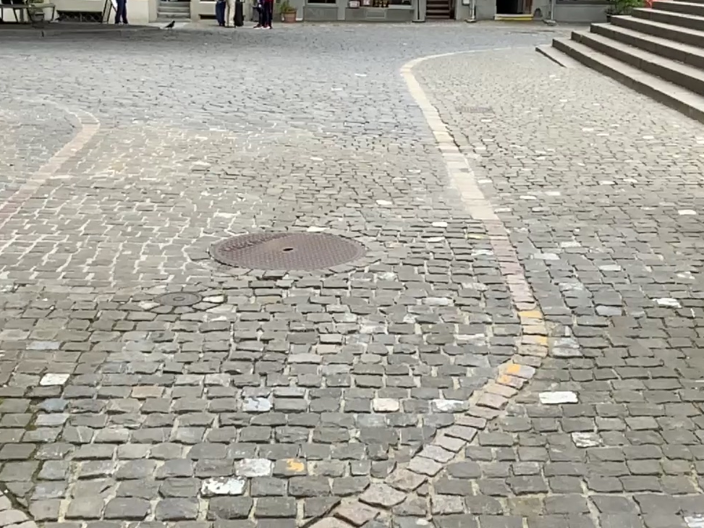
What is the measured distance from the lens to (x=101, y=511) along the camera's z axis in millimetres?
2955

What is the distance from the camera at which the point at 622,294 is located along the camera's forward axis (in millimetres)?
4775

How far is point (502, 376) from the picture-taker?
153 inches

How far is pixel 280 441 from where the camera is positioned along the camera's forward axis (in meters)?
3.39

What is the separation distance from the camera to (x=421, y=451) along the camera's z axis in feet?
10.9

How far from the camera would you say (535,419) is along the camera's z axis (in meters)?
3.54

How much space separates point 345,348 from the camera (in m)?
4.15

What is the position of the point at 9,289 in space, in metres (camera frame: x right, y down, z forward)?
(-1.39, 0.10, 4.69)

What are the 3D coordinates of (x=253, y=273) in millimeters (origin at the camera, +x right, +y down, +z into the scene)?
(-425, 40, 4988)

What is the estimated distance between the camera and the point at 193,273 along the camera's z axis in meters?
4.97

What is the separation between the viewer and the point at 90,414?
3.56 m
